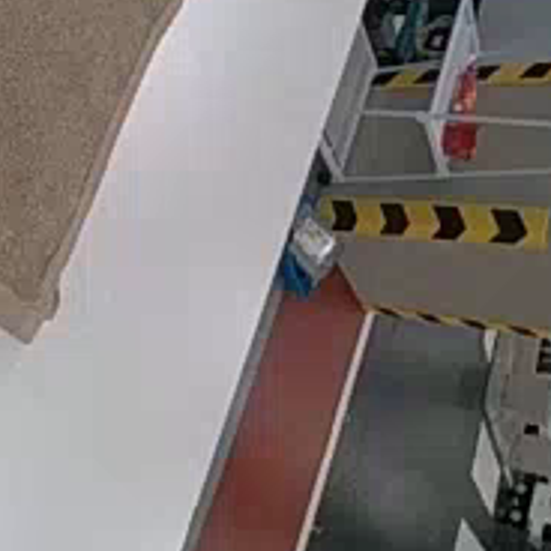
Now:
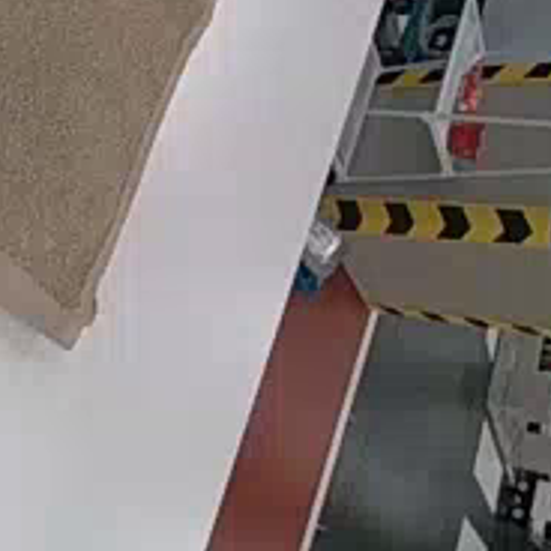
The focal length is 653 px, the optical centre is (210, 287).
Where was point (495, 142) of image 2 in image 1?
[491, 142]
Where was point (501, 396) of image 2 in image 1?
[499, 398]
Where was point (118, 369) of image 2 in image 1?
[84, 365]
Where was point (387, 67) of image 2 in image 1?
[383, 67]
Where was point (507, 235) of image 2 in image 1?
[502, 235]
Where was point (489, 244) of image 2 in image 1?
[485, 244]
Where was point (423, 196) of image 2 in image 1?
[419, 196]
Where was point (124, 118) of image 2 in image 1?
[87, 105]
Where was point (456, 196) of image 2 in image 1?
[451, 196]
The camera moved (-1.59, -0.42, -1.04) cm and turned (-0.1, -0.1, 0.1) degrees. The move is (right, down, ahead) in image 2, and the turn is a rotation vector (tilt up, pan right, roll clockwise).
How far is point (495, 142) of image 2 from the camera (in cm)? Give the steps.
Match in image 1: (491, 142)
Lens distortion: small
Without the rotation = (491, 142) rotated by (0.1, 0.1, -0.1) degrees = (492, 140)
Disparity in x = 492 - 495 = -3 px, too small to triangulate
Depth ~ 226.2 cm
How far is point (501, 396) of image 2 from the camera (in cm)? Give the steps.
Match in image 1: (499, 398)
Lens distortion: small
Without the rotation = (499, 398) rotated by (0.1, 0.1, -0.1) degrees = (500, 396)
Disparity in x = 500 - 501 = -1 px, too small to triangulate
Depth ~ 623.5 cm
